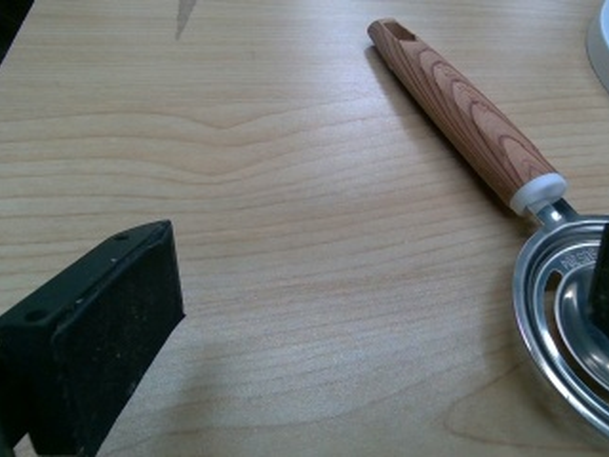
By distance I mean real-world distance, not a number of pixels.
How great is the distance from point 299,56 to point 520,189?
120 mm

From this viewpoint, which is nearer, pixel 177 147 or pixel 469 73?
pixel 177 147

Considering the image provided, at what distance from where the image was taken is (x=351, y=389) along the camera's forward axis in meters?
0.106

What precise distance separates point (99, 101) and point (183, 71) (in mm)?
37

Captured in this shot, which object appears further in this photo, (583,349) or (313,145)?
(313,145)

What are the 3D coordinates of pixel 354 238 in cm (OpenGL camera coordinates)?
(1.7, -0.3, -13.3)

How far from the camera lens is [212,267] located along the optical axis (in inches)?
5.02

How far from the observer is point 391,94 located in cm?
17.8

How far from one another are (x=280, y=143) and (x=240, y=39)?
76 mm

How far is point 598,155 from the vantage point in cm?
15.9

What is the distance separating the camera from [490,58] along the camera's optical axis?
198mm

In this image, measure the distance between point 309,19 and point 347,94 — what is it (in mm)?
64

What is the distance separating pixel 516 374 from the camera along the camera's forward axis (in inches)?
4.23

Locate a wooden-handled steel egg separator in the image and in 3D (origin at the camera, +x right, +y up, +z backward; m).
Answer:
[547, 248], at (0.073, -0.006, -0.119)

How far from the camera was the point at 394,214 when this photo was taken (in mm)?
140

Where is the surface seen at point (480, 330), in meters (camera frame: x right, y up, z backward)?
(0.051, -0.029, -0.115)

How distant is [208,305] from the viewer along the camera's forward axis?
120mm

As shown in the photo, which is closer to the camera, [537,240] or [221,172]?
[537,240]
